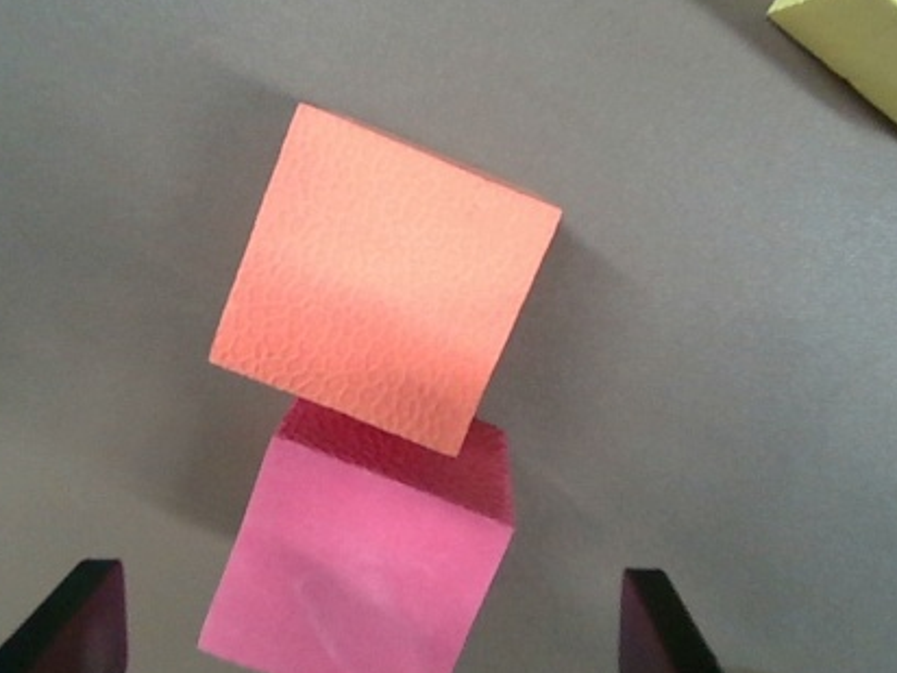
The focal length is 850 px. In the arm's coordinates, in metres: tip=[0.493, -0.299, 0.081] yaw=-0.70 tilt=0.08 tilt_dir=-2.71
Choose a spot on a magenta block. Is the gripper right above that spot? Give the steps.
Magenta block: at (373, 534)
Going straight down, the gripper lands at: (387, 539)
Offset right in the image ≈ -0.003 m
Offset up in the image ≈ 0.001 m
Image right, in the arm's axes = (cos(yaw), sin(yaw)) = (cos(-0.70), sin(-0.70)) = (0.765, -0.644)
Image up, in the arm's axes = (-sin(yaw), cos(yaw)) = (0.644, 0.765)
Move = offset right * image right + offset up * image up = -0.003 * (0.765, -0.644) + 0.001 * (0.644, 0.765) = (-0.002, 0.003) m
Target = tip + move = (0.493, -0.299) + (-0.002, 0.003) = (0.491, -0.296) m
Distance to move = sqrt((-0.002)^2 + 0.003^2) = 0.004 m
Lined up (within 0.02 m)? 0.004 < 0.02, so yes
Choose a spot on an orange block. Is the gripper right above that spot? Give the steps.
Orange block: at (388, 266)
Going straight down, the gripper lands at: (387, 539)
Offset right in the image ≈ 0.003 m
Offset up in the image ≈ 0.064 m
Image right, in the arm's axes = (cos(yaw), sin(yaw)) = (cos(-0.70), sin(-0.70)) = (0.765, -0.644)
Image up, in the arm's axes = (-sin(yaw), cos(yaw)) = (0.644, 0.765)
Move = offset right * image right + offset up * image up = 0.003 * (0.765, -0.644) + 0.064 * (0.644, 0.765) = (0.044, 0.047) m
Target = tip + move = (0.493, -0.299) + (0.044, 0.047) = (0.537, -0.252) m
Distance to move = sqrt(0.044^2 + 0.047^2) = 0.064 m
Lined up (within 0.02 m)? 0.064 >= 0.02, so no
